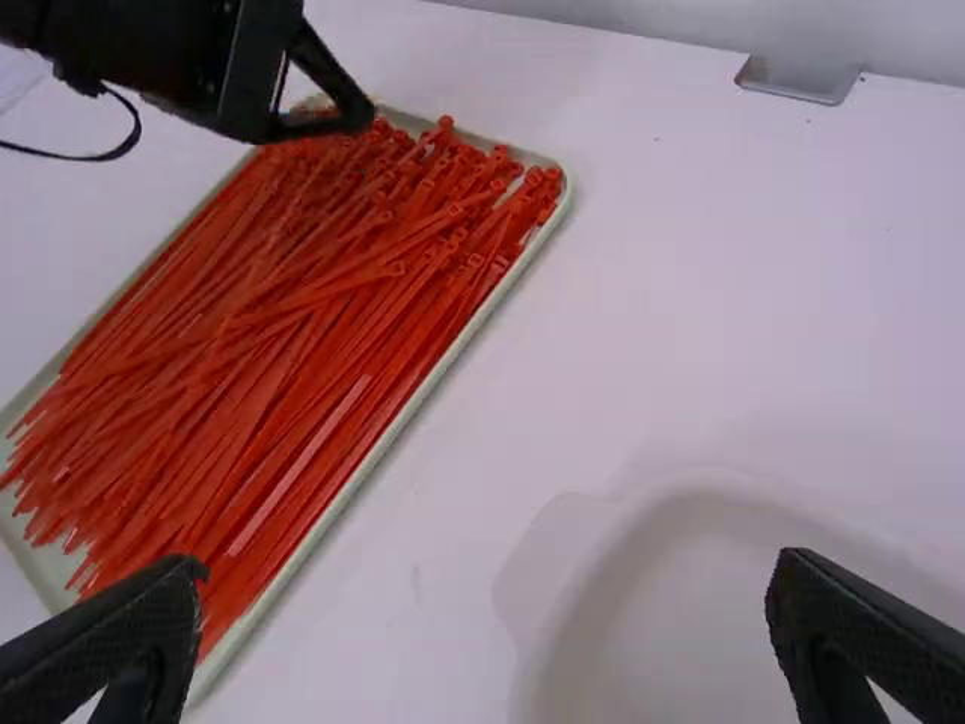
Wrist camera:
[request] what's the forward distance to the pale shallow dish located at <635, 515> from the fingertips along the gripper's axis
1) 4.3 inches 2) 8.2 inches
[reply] 1) 4.3 inches
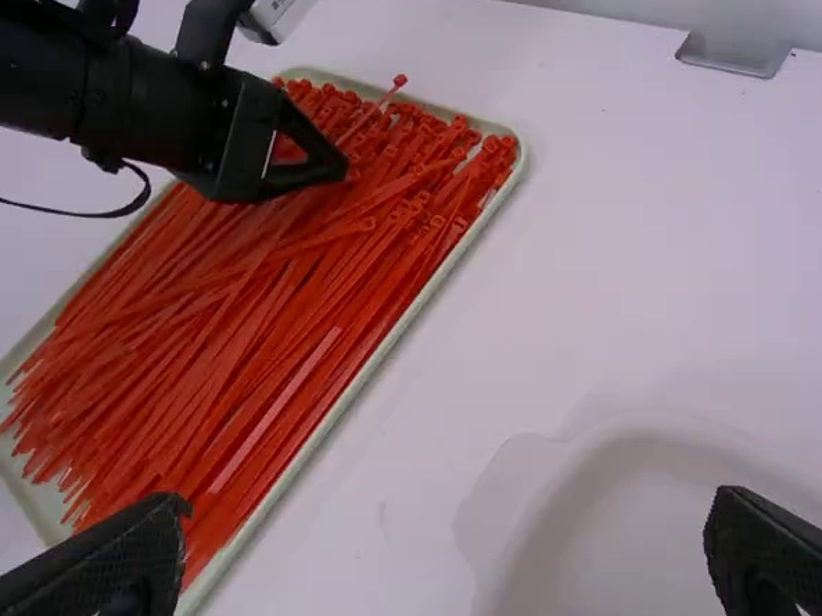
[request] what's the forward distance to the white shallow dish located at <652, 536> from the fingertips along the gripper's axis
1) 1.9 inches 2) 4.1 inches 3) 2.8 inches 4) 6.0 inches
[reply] 2) 4.1 inches
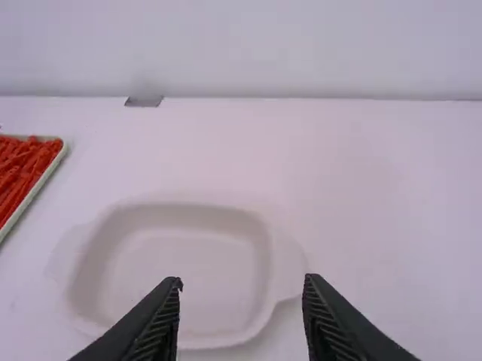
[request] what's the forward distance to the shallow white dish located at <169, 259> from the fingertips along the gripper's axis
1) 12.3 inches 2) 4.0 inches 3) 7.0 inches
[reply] 3) 7.0 inches
